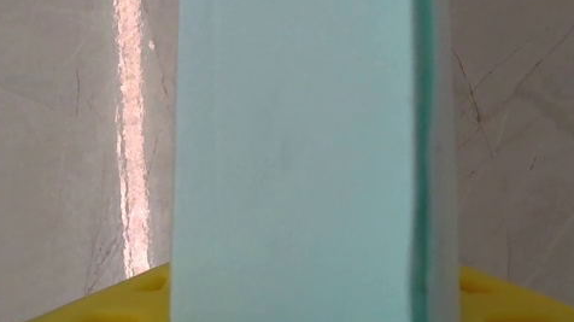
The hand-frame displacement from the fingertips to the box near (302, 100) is 0.2 cm to the left, 4.5 cm up and 0.8 cm back.
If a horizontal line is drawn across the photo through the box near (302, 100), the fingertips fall below it.
